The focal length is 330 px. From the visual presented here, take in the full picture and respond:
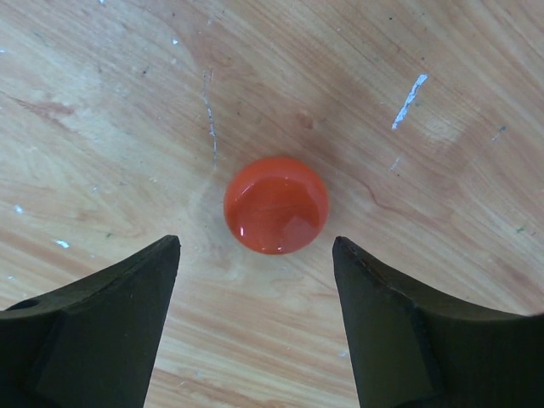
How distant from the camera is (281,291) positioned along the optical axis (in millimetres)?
198

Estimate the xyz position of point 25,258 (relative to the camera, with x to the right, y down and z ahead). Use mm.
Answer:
(-132, 31, 177)

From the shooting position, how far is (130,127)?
5.79 inches

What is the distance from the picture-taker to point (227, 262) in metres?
0.18

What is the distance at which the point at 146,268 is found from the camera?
0.11m

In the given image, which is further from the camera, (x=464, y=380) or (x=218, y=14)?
(x=218, y=14)

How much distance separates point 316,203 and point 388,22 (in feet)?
0.27

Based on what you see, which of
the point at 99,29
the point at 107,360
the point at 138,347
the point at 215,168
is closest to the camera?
the point at 107,360

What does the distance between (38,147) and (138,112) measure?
0.05 meters

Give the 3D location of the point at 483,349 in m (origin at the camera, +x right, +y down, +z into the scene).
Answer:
(0.033, 0.023, 0.050)

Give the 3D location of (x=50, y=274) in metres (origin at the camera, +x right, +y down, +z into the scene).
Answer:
(-0.122, 0.040, 0.182)

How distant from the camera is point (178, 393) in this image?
238mm

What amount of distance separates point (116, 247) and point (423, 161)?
0.17 meters

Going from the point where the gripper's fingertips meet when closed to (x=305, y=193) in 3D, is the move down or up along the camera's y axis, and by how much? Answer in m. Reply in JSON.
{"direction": "up", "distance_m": 0.023}

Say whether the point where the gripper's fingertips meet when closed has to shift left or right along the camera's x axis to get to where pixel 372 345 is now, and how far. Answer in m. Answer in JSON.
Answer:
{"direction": "right", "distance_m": 0.037}

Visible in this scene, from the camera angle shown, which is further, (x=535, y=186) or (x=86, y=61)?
(x=535, y=186)

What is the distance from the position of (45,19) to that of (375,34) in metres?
0.13

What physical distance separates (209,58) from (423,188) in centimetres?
12.2

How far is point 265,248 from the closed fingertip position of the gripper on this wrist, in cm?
1.1

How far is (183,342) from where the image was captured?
214mm

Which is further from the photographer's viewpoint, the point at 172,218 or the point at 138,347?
the point at 172,218

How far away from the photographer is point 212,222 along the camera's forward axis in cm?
17.3

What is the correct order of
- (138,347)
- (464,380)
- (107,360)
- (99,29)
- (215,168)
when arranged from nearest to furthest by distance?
1. (464,380)
2. (107,360)
3. (138,347)
4. (99,29)
5. (215,168)

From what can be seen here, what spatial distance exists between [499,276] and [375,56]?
0.523ft

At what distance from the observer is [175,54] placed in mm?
134

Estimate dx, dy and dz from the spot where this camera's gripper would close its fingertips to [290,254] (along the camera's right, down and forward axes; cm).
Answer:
(1.8, 1.0, 3.7)

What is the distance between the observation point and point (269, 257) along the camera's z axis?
186 mm
